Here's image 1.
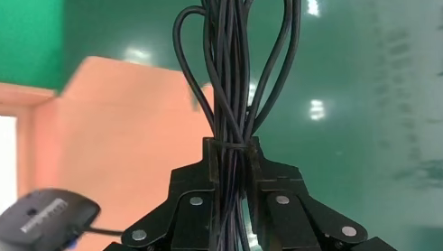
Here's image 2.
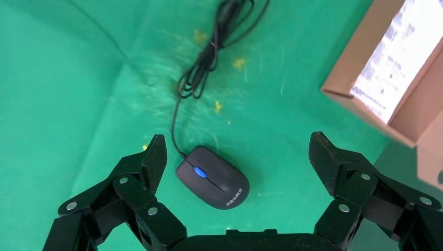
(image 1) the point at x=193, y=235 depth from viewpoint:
9.7cm
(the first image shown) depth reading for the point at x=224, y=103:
14.2cm
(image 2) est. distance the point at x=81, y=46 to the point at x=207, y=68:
12.3cm
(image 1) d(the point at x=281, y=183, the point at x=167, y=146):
34.5cm
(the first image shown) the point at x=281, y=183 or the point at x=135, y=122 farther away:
The point at x=135, y=122
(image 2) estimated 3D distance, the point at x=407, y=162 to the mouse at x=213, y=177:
35.0cm
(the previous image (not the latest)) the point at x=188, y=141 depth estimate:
48.4cm
